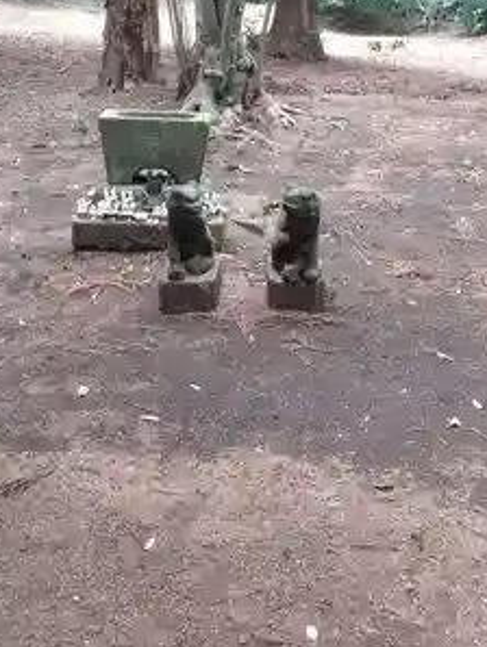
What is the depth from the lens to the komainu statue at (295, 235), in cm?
372.3
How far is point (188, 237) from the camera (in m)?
3.768
